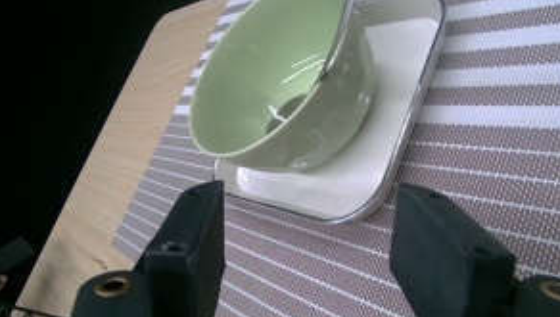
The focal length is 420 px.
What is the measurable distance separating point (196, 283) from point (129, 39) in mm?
1255

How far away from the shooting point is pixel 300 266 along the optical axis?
243 mm

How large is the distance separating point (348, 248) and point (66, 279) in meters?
0.370

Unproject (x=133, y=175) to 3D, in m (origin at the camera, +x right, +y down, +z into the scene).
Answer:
(-0.162, 0.019, 0.454)

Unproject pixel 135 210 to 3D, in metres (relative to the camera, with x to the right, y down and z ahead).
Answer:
(-0.146, 0.052, 0.414)

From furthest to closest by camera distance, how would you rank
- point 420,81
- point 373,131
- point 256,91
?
1. point 256,91
2. point 373,131
3. point 420,81

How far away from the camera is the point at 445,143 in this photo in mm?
217

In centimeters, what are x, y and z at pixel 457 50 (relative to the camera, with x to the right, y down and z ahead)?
(9.9, -6.0, 24.0)

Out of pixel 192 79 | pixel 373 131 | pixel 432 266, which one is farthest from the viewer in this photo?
pixel 192 79

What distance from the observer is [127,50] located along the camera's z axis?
3.936ft

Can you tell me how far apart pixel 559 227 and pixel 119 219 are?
38.5 cm

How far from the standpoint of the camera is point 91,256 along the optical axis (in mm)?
438

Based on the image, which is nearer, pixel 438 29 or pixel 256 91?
pixel 438 29

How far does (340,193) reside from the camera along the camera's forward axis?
0.804 ft

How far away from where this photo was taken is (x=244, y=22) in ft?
0.933

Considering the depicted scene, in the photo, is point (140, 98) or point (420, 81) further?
point (140, 98)

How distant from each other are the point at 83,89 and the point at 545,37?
113.8cm

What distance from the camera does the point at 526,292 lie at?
0.067 m

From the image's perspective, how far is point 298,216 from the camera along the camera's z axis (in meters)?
0.262

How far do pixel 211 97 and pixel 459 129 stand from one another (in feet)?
0.508

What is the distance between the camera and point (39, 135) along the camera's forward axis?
105.8 centimetres

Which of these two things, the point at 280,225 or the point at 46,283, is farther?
the point at 46,283

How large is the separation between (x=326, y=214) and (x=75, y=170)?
106.2 centimetres
